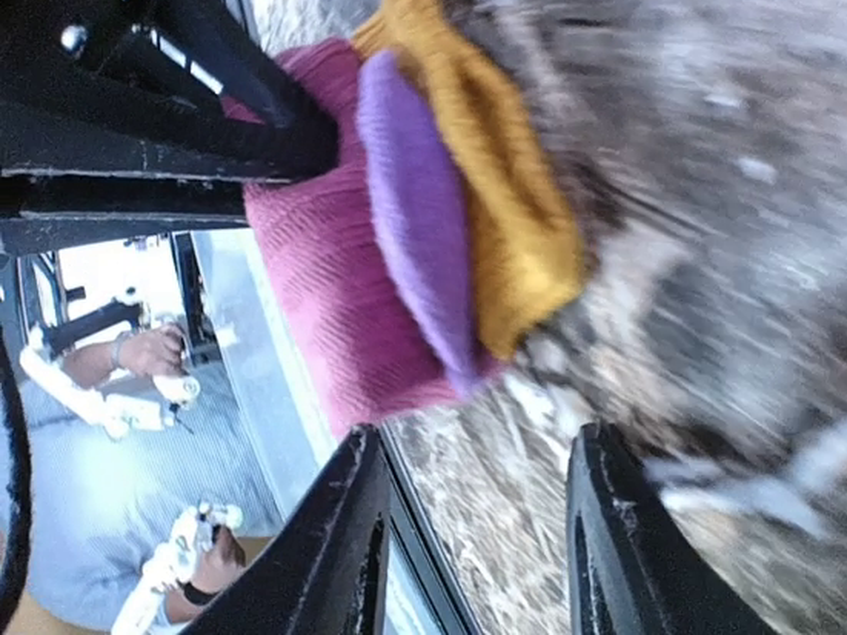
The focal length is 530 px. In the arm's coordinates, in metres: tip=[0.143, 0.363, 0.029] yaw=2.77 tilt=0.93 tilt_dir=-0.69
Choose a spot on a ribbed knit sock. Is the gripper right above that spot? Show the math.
Ribbed knit sock: pixel (528, 254)
Going straight down, the gripper lands at: (573, 408)
Offset right in the picture: about -0.005 m
Offset up in the picture: about 0.030 m
Picture right, in the arm's axes = (cos(yaw), sin(yaw)) = (cos(2.77), sin(2.77)) = (-0.932, 0.363)
Picture up, in the arm's axes = (-sin(yaw), cos(yaw)) = (-0.363, -0.932)
Move = offset right * picture right + offset up * picture up = -0.005 * (-0.932, 0.363) + 0.030 * (-0.363, -0.932) = (-0.006, -0.030) m
Goal = tip + move = (0.143, 0.363) + (-0.006, -0.030) = (0.137, 0.333) m
Length of the move = sqrt((-0.006)^2 + (-0.030)^2) = 0.031 m
Lined up (within 0.02 m)? 0.031 >= 0.02, so no
